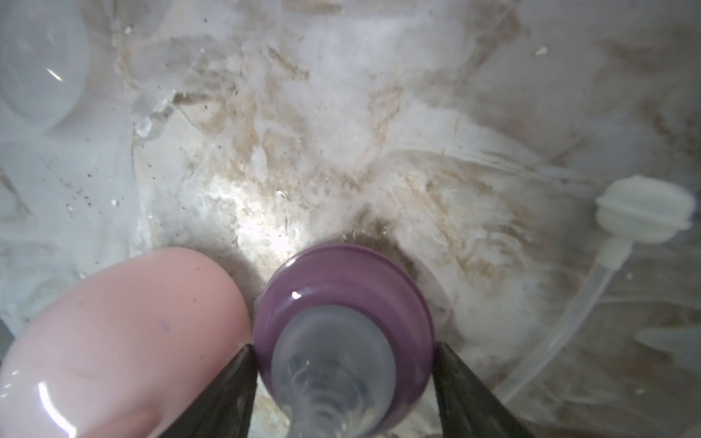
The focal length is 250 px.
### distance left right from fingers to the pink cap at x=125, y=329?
2.6 inches left

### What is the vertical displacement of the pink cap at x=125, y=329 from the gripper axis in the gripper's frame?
1.1 inches up

